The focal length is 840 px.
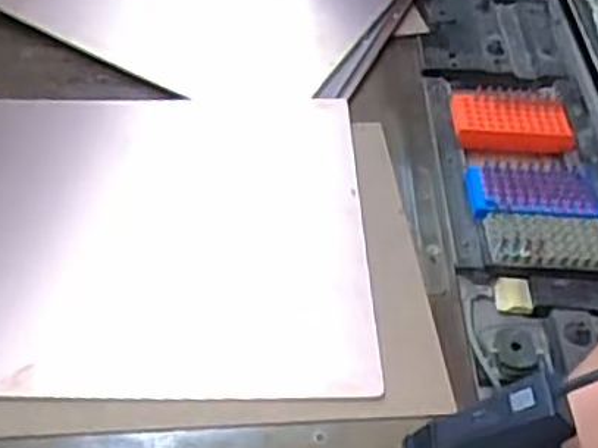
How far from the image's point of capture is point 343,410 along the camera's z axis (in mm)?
586

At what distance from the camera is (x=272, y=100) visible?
2.677 ft

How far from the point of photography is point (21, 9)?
886 mm

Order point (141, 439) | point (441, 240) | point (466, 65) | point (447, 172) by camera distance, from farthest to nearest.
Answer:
point (466, 65) > point (447, 172) > point (441, 240) > point (141, 439)

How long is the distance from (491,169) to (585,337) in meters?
0.17

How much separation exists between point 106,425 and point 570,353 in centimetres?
34.8

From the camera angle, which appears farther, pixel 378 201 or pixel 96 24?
pixel 96 24

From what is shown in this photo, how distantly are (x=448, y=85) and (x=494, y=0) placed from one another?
0.611ft

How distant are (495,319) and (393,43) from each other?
0.36 m

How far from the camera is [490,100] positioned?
85.6 cm

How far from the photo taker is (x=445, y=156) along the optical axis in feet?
2.65

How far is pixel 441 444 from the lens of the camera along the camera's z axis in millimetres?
383

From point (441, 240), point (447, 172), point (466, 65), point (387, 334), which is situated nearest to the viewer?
point (387, 334)

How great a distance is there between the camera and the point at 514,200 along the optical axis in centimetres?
73.0

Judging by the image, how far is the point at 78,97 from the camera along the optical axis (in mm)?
809

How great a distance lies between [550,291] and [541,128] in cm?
19.4

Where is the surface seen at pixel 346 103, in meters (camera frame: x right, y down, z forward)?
(0.046, -0.117, 0.821)

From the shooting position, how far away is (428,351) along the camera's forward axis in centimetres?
63.7

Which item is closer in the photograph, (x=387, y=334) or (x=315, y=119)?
(x=387, y=334)

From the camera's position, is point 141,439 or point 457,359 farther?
point 457,359

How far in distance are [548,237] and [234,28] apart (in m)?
0.40

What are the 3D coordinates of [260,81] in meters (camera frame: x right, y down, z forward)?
(-0.037, -0.139, 0.826)

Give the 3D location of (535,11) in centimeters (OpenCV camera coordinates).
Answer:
(28.4, -25.5, 100.9)
